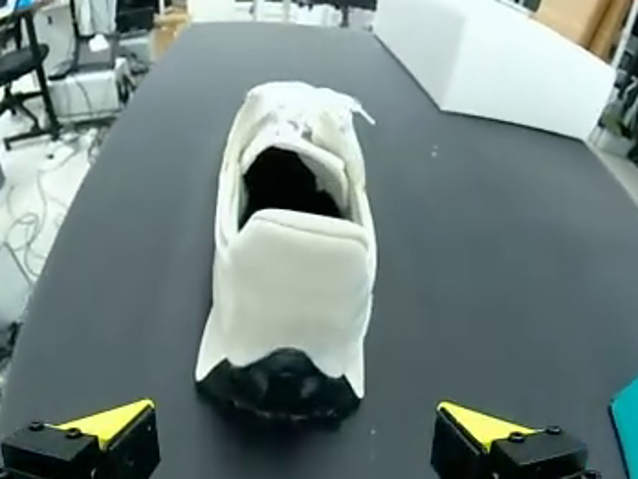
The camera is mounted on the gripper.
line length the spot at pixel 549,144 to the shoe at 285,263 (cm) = 53.1
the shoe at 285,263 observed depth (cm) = 12.7
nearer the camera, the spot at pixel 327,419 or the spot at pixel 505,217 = spot at pixel 327,419
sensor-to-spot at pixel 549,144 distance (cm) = 49.3
